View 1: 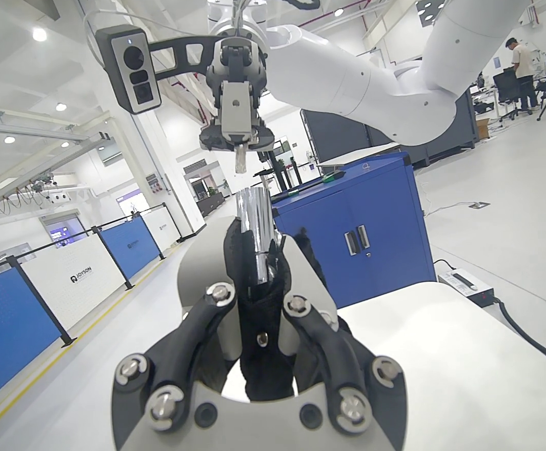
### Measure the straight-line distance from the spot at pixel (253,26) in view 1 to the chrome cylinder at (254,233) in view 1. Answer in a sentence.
The 3D distance between the spot at pixel (253,26) in view 1 and the chrome cylinder at (254,233) in view 1 comes to 0.26 m.

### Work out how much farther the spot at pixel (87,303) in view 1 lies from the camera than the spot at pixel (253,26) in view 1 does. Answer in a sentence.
The range offset of the spot at pixel (87,303) in view 1 beyond the spot at pixel (253,26) in view 1 is 2.81 m.

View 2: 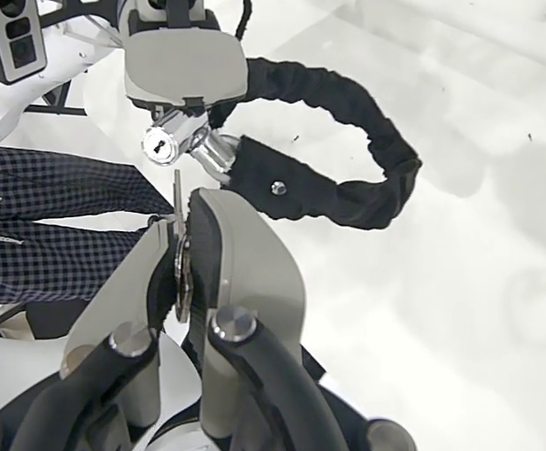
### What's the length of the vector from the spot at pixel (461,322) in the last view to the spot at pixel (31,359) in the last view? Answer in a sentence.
The Euclidean distance from the spot at pixel (461,322) in the last view to the spot at pixel (31,359) in the last view measures 0.47 m.

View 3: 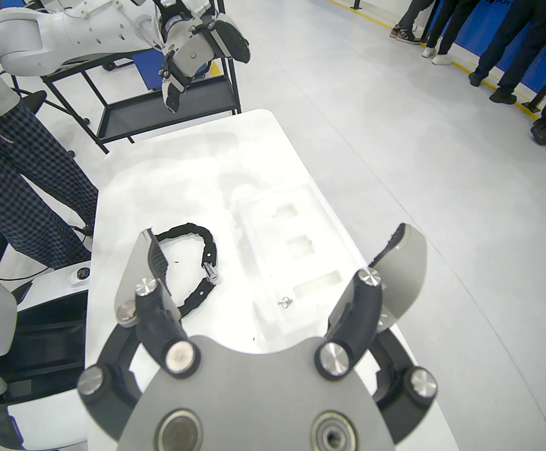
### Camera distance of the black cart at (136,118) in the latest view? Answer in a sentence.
As far as I can tell, the black cart at (136,118) in the latest view is 1.09 m from the camera.

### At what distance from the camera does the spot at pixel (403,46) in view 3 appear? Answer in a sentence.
Seen from the camera, the spot at pixel (403,46) in view 3 lies at a depth of 2.29 m.

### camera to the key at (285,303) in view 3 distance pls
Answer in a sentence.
The key at (285,303) in view 3 appears at a camera distance of 0.38 m.

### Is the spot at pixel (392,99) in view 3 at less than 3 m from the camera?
Yep

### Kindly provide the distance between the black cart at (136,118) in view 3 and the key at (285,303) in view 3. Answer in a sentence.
The distance of the black cart at (136,118) in view 3 from the key at (285,303) in view 3 is about 1.23 m.

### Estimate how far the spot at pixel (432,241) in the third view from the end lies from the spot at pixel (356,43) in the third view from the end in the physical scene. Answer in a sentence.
Between the spot at pixel (356,43) in the third view from the end and the spot at pixel (432,241) in the third view from the end, the distance is 6.93 m.

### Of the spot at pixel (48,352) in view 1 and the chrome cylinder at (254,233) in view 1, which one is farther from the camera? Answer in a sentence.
Looking at the chrome cylinder at (254,233) in view 1 and the spot at pixel (48,352) in view 1, the one further back is the spot at pixel (48,352) in view 1.

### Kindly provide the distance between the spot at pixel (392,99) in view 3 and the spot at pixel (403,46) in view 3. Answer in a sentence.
The 3D distance between the spot at pixel (392,99) in view 3 and the spot at pixel (403,46) in view 3 comes to 1.25 m.

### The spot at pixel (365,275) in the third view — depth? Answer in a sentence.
Seen from the camera, the spot at pixel (365,275) in the third view lies at a depth of 0.08 m.

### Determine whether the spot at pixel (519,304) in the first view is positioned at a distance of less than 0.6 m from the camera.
Nope

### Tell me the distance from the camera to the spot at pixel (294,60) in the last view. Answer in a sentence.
Looking through the camera, the spot at pixel (294,60) in the last view is about 2.16 m away.

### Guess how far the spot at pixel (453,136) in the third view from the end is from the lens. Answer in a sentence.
Looking through the camera, the spot at pixel (453,136) in the third view from the end is about 4.27 m away.

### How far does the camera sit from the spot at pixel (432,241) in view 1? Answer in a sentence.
Seen from the camera, the spot at pixel (432,241) in view 1 lies at a depth of 1.97 m.

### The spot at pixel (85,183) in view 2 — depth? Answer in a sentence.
The distance from the camera to the spot at pixel (85,183) in view 2 comes out to 1.02 m.

